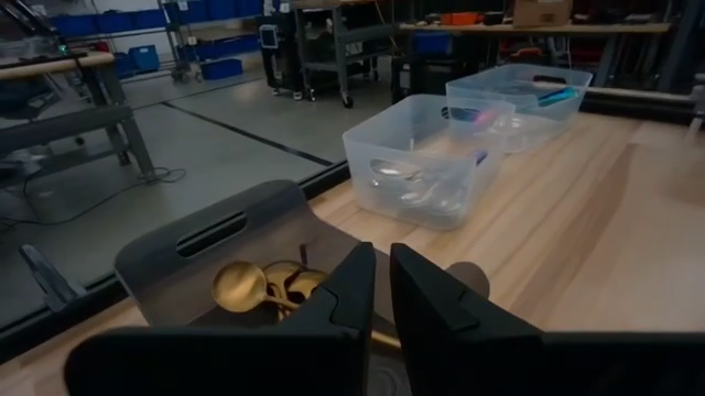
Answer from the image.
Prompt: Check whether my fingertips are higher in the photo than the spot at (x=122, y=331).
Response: Yes.

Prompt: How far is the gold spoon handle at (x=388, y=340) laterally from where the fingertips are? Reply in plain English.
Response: For the fingers to line up with the gold spoon handle at (x=388, y=340), the hand should shift 12 mm right.

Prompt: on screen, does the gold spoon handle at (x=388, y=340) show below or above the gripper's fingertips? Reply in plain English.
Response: The gold spoon handle at (x=388, y=340) appears below the gripper's fingertips in the 2D image.

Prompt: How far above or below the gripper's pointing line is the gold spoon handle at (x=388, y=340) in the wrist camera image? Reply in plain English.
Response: The gripper's vertical error to the gold spoon handle at (x=388, y=340), expressed in its own frame, is 112 mm down.

